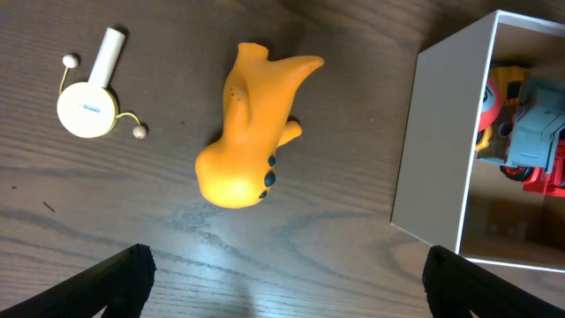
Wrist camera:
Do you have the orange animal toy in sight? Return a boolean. True
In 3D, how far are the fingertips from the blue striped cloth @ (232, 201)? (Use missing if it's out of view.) missing
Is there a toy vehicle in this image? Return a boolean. True
